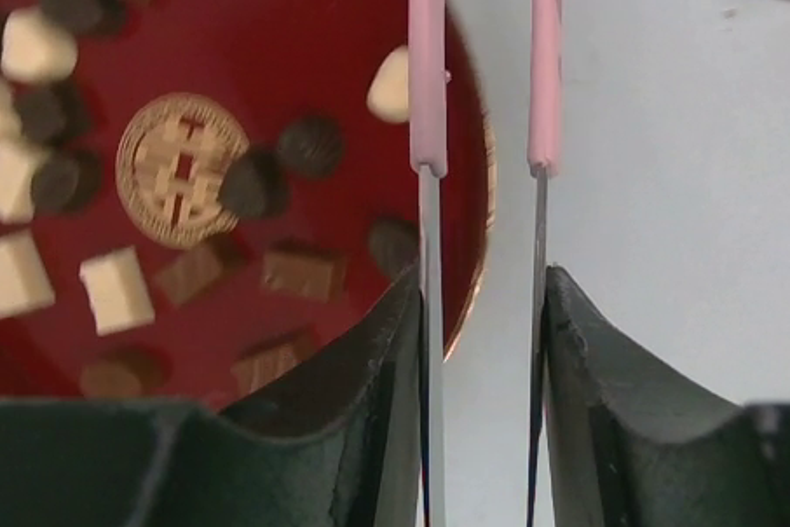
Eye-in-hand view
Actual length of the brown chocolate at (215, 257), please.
4.0 cm
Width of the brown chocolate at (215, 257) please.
2.0 cm
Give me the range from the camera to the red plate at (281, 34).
30.6 cm
